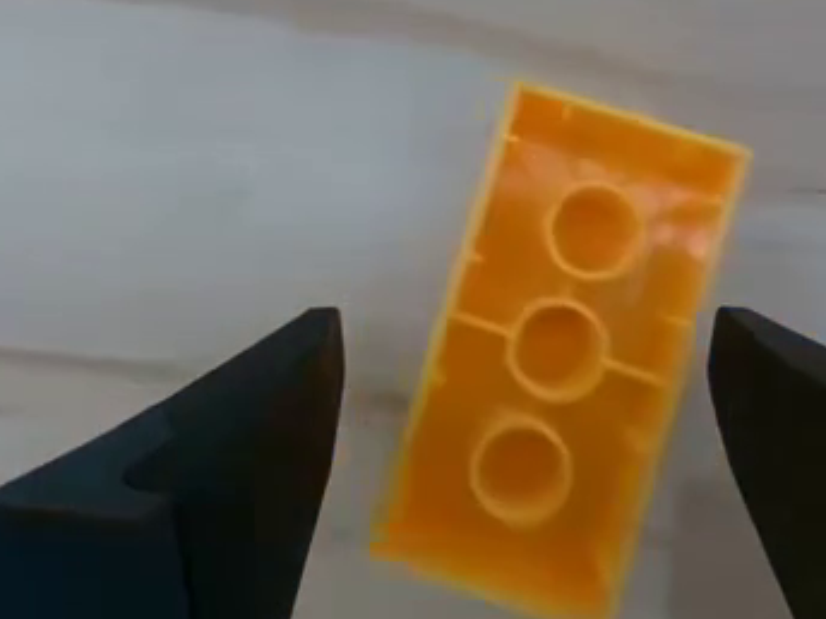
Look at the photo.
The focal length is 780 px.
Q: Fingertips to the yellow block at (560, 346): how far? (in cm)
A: It's 0.7 cm.
